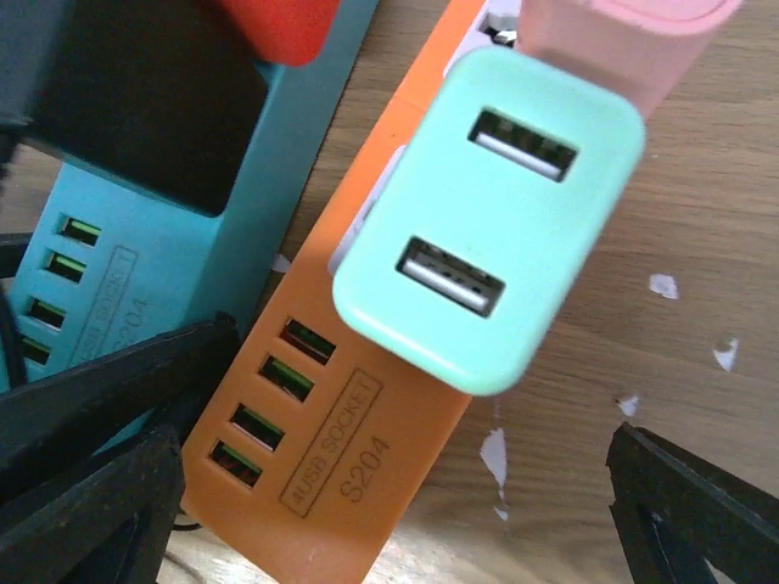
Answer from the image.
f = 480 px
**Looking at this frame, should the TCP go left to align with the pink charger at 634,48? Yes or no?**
No.

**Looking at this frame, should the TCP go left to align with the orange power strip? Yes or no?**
Yes.

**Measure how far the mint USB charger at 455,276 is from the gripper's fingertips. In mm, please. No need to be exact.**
About 46 millimetres.

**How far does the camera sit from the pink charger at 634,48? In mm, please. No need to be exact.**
About 64 millimetres.

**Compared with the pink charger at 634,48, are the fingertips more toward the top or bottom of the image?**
Bottom.

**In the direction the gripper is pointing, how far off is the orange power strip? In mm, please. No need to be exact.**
About 6 millimetres.

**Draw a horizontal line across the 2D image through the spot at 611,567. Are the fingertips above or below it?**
Above.

